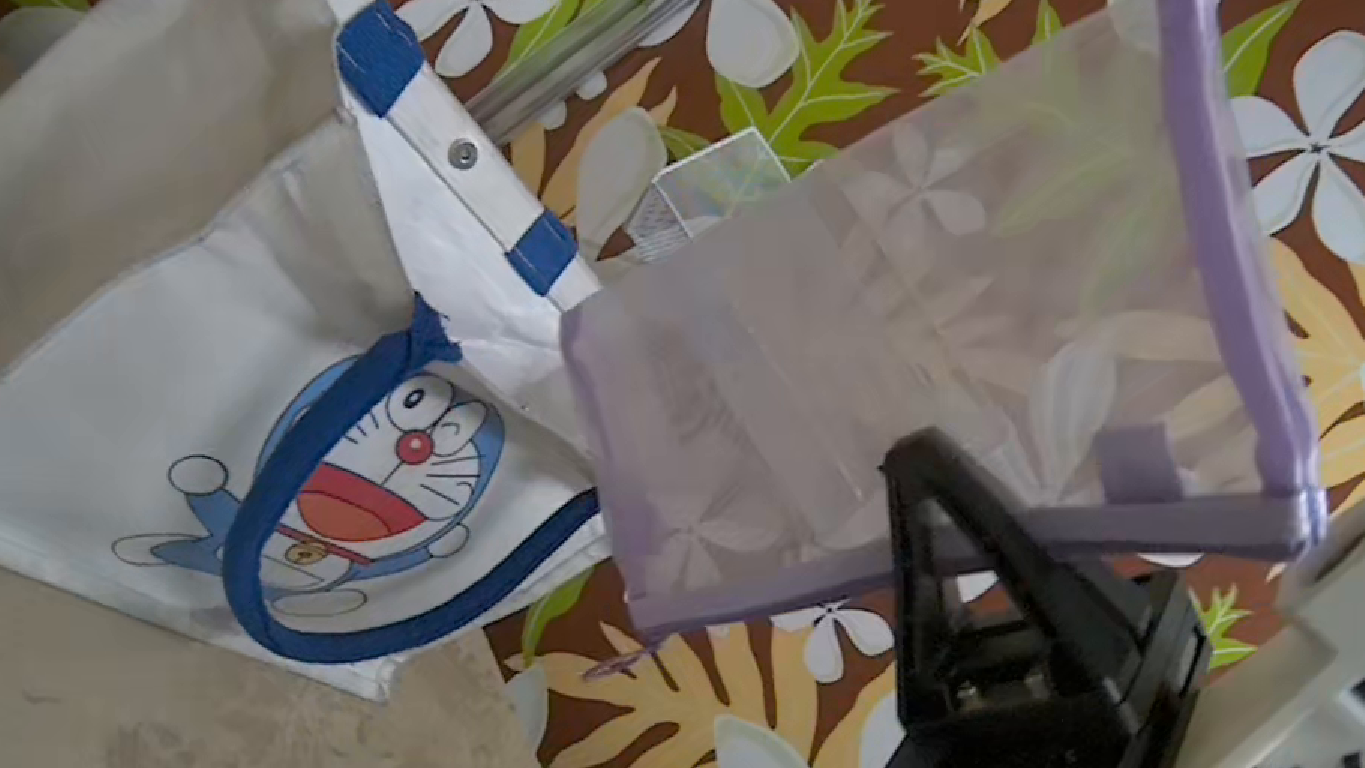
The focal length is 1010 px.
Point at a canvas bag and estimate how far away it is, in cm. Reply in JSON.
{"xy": [212, 377], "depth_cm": 38.9}
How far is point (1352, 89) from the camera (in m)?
0.683
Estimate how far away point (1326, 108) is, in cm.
68.7
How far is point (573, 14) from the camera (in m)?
0.841
